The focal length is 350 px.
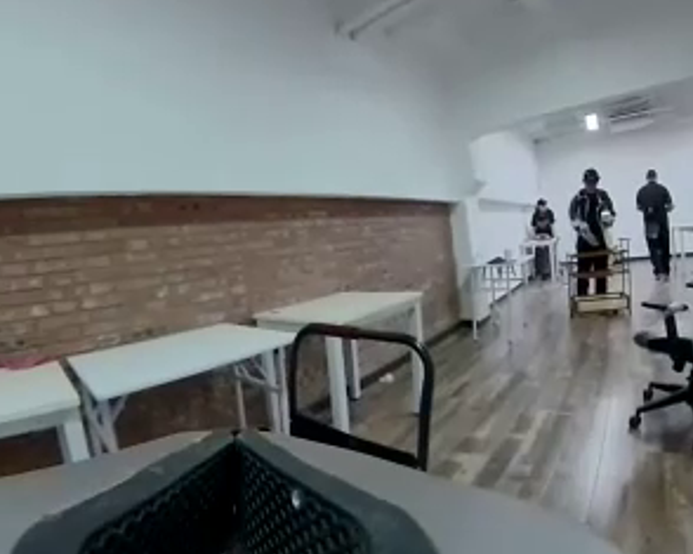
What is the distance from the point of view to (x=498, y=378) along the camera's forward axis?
2597 millimetres

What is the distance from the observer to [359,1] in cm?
256.7

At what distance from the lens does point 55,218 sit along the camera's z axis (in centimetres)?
109.5

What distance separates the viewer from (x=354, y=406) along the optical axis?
2367 millimetres

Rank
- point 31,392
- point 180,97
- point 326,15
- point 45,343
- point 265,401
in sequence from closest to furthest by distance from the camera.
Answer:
point 31,392, point 45,343, point 180,97, point 265,401, point 326,15

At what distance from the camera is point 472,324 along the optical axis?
160.16 inches

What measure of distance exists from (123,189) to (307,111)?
4.278 ft

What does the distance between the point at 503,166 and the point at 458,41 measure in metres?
2.118

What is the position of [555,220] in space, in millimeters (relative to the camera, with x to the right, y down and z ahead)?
(3678, -929, 6158)

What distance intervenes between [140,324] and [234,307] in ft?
1.716

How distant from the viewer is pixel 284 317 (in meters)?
1.787

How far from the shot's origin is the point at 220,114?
63.38 inches

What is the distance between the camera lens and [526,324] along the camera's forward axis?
392.3 centimetres

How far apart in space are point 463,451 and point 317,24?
9.213 feet

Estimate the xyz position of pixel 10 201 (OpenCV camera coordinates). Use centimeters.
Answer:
(-127.0, -29.4, 94.8)

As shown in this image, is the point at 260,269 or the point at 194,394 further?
the point at 260,269

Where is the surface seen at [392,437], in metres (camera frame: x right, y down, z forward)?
(0.280, 0.871, 1.934)

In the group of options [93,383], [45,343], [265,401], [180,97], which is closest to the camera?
[93,383]

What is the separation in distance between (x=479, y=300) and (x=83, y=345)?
3.800 meters

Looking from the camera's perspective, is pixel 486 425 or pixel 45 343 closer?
pixel 45 343

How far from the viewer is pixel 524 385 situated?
2429 millimetres

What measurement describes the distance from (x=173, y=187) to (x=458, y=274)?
3.334 m

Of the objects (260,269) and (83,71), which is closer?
(83,71)
